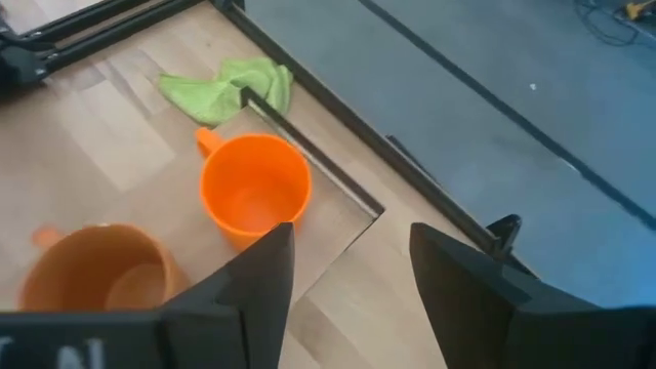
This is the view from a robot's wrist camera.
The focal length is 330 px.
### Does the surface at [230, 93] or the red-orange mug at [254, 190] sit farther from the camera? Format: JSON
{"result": "surface at [230, 93]"}

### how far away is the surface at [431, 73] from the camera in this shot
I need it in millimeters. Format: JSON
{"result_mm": 1936}

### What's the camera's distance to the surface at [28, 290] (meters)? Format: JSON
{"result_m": 0.205}

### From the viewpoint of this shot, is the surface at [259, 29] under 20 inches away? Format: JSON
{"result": false}

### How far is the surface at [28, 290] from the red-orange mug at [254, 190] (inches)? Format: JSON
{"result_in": 7.0}

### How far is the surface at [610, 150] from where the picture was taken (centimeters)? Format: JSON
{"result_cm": 187.1}

